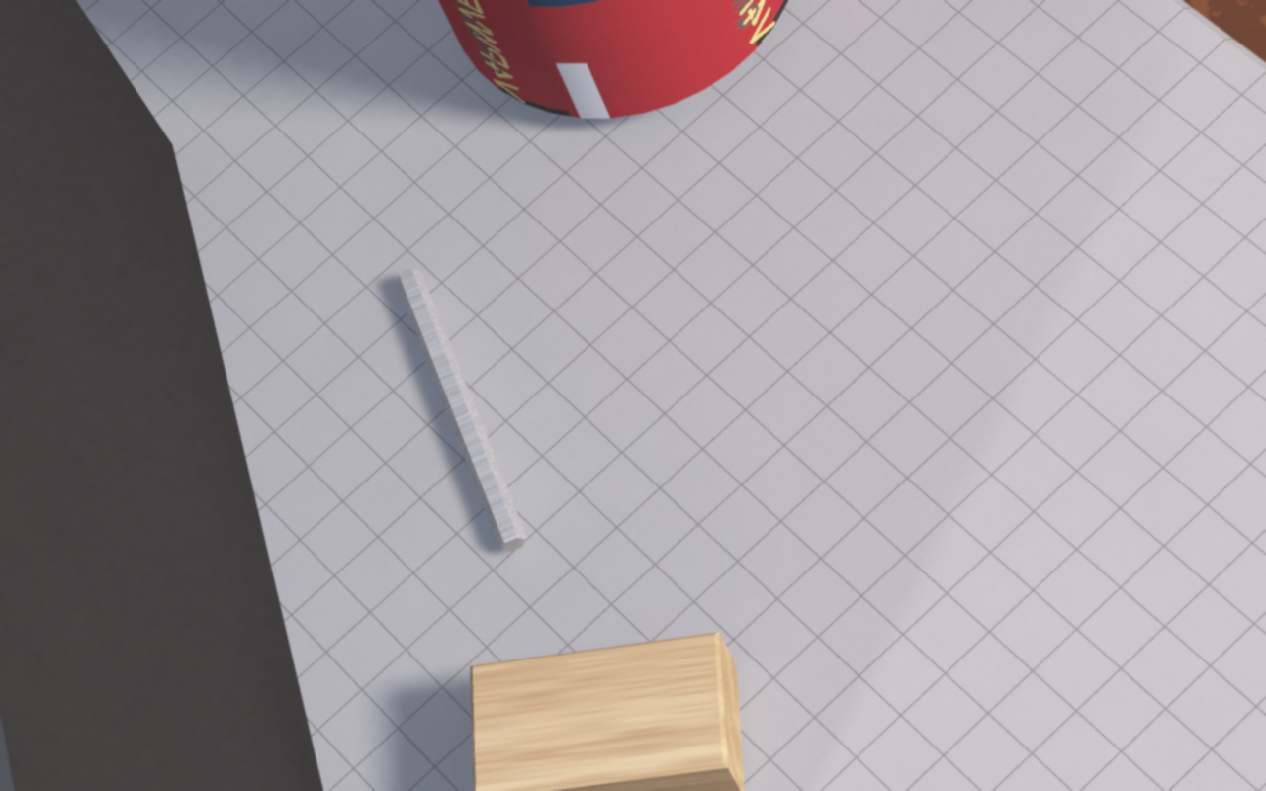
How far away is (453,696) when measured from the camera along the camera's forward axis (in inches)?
23.25

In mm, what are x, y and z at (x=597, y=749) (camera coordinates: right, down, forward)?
(-6, 59, 562)

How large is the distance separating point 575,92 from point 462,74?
0.035m

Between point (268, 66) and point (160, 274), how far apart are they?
0.242 ft

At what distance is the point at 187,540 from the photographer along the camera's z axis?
1.804ft

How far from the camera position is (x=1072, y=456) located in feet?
1.918

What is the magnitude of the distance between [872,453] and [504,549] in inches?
2.67

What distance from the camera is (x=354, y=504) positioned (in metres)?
0.613

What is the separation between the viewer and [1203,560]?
570 mm

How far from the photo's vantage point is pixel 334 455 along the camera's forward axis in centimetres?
61.8

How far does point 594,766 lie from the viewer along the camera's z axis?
0.561 meters

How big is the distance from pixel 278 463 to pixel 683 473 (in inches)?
3.04

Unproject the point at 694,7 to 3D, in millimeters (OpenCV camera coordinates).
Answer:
(11, -70, 608)

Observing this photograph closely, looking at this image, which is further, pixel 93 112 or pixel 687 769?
pixel 93 112

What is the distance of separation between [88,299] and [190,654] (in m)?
0.061

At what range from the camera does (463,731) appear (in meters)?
0.587

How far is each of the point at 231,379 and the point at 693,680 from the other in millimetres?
120

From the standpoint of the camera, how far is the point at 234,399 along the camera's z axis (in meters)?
0.628

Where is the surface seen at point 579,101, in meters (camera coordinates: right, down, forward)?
(-0.010, -0.055, 0.627)
